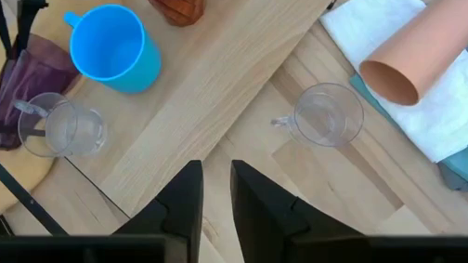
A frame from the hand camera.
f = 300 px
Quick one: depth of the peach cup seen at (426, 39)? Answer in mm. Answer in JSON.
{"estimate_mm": 331}
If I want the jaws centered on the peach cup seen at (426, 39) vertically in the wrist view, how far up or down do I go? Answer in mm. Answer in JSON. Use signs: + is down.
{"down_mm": -23}
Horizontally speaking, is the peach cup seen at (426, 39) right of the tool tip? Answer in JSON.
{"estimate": true}
